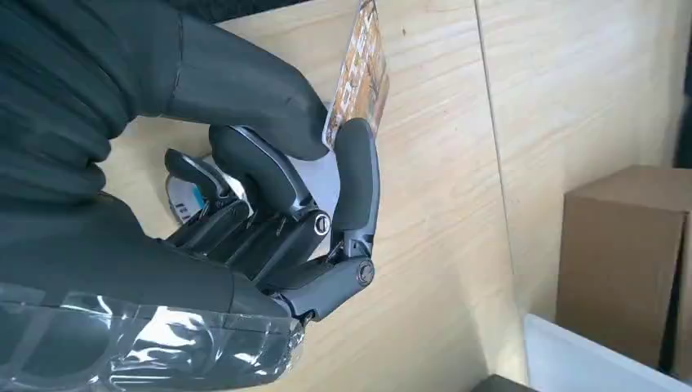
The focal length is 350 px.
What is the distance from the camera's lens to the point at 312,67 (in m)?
0.218

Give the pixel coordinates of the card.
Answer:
(359,77)

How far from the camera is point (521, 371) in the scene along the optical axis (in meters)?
0.439
